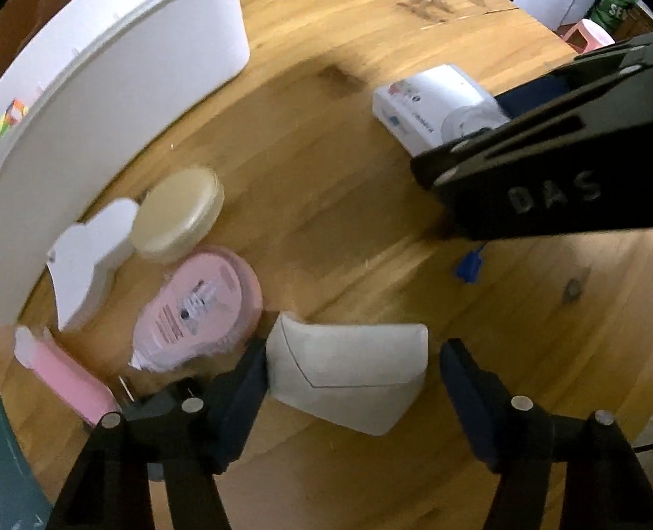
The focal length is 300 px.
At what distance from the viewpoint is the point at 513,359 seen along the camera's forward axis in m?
0.119

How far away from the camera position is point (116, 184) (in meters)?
0.158

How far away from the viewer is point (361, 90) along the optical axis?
0.508 ft

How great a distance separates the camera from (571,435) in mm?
52

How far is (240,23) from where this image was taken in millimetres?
130

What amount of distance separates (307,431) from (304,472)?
22 millimetres

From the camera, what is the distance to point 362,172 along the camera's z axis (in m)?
0.144

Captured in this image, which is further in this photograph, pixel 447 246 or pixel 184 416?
pixel 447 246

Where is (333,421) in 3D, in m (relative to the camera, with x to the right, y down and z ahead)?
(0.002, 0.059, 0.104)

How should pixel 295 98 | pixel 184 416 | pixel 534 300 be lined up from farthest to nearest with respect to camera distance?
pixel 295 98, pixel 534 300, pixel 184 416

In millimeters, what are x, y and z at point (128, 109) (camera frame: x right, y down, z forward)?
(-111, -84, 125)

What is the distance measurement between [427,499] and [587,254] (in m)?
0.158

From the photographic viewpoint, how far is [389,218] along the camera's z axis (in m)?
0.138

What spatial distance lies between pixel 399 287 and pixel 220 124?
0.136m

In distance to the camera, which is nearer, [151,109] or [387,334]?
[387,334]

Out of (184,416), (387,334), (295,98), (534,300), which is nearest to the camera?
(184,416)

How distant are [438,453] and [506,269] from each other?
95 mm

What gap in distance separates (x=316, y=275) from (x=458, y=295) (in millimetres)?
65

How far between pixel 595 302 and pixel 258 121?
21.8 cm

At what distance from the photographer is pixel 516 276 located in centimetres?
12.7

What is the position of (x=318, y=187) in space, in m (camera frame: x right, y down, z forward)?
(-0.004, -0.038, 0.144)

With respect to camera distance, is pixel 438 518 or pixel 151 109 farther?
pixel 151 109

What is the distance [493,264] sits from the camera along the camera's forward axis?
0.129 meters
